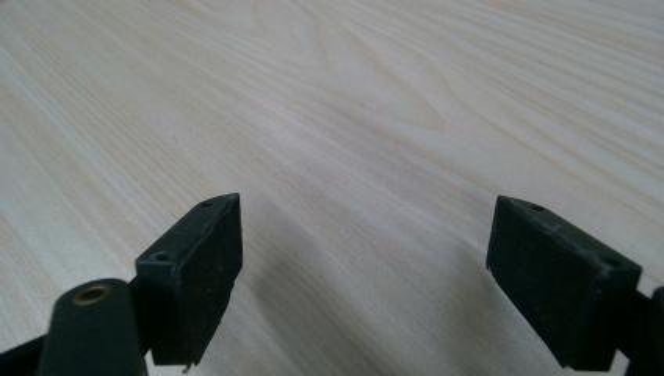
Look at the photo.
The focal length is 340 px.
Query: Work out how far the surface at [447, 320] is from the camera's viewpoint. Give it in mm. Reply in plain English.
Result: From where the picture was taken, the surface at [447, 320] is about 100 mm away.
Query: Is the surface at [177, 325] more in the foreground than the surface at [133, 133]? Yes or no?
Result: Yes
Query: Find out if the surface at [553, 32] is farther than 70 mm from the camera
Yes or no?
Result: Yes
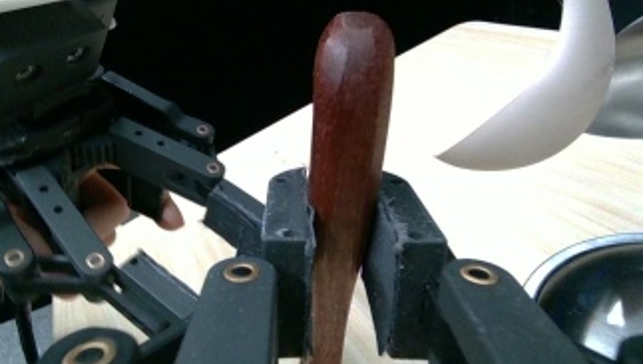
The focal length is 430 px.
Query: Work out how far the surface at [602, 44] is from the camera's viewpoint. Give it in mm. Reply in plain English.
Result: From where the picture was taken, the surface at [602, 44] is about 158 mm away.
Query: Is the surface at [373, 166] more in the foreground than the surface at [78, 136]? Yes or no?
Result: Yes
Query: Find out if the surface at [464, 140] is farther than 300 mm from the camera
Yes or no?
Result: No
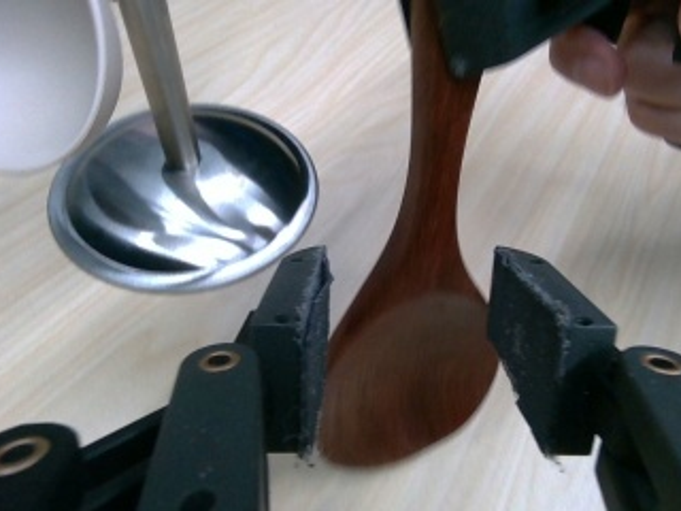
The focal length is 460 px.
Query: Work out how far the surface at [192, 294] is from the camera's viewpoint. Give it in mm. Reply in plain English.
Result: From where the picture was taken, the surface at [192, 294] is about 236 mm away.
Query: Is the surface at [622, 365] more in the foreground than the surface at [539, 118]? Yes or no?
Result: Yes
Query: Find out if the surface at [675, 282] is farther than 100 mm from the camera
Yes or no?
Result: Yes
